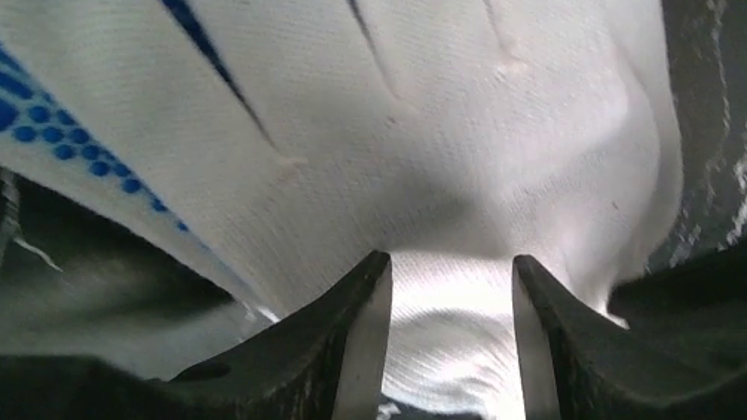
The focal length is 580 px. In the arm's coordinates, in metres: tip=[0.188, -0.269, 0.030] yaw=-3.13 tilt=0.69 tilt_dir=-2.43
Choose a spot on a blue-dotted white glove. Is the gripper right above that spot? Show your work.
Blue-dotted white glove: at (416, 77)
Where the gripper would land: (445, 262)
Gap right in the image ≈ -0.006 m
Gap up in the image ≈ 0.049 m
Image right, in the arm's axes = (cos(yaw), sin(yaw)) = (cos(-3.13), sin(-3.13)) = (-1.000, -0.012)
Image up, in the arm's axes = (-sin(yaw), cos(yaw)) = (0.012, -1.000)
Move = gap right × image right + gap up × image up = -0.006 × (-1.000, -0.012) + 0.049 × (0.012, -1.000) = (0.007, -0.049) m
Target = tip + move = (0.188, -0.269) + (0.007, -0.049) = (0.195, -0.318) m
Length of the move = √(0.007² + (-0.049)²) = 0.049 m
Lined up (within 0.02 m)? 0.049 ≥ 0.02, so no
